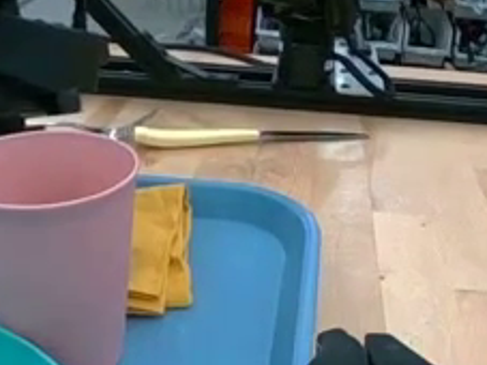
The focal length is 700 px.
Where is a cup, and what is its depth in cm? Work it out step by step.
Pixel: (41, 183)
Opposite edges: (28, 338), (44, 132)
Apparent size = √((44 − 28)² + (338 − 132)²) = 207 px
Actual size ≈ 10.3 cm
Depth = focal length × actual size / apparent size = 700 × 10.3 / 207 = 34.8 cm
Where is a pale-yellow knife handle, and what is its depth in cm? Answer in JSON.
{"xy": [151, 138], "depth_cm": 61.4}
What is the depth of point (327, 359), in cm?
9.1
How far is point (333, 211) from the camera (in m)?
0.53
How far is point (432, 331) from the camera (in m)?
0.41
